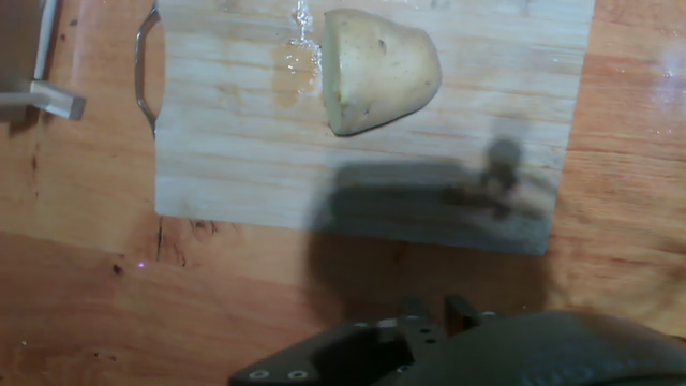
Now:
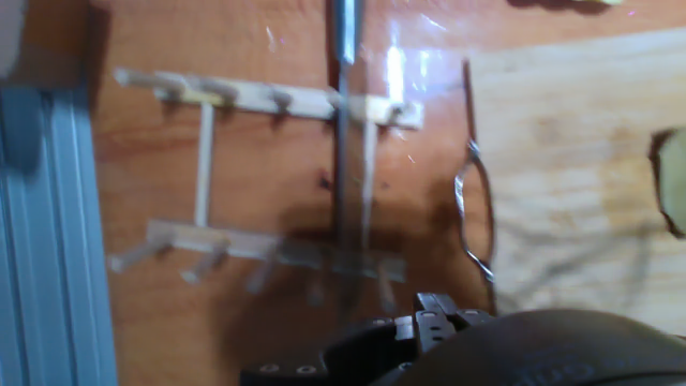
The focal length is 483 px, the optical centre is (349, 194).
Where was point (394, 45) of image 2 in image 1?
out of view
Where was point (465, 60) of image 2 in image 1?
out of view
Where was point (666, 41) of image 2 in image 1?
out of view
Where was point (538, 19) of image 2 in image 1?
out of view
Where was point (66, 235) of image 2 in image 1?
out of view
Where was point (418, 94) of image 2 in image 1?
out of view
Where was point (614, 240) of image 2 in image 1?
[276, 124]
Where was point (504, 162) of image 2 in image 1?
[180, 17]
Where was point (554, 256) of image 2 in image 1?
[217, 126]
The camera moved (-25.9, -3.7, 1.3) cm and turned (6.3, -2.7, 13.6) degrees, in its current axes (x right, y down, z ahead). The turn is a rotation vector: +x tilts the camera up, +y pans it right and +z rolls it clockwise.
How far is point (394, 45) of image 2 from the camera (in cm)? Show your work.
Match in image 1: out of view, so can't triangulate
Estimated depth: about 39.2 cm
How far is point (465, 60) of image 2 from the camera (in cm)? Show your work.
Match in image 1: out of view, so can't triangulate
Estimated depth: about 39.1 cm
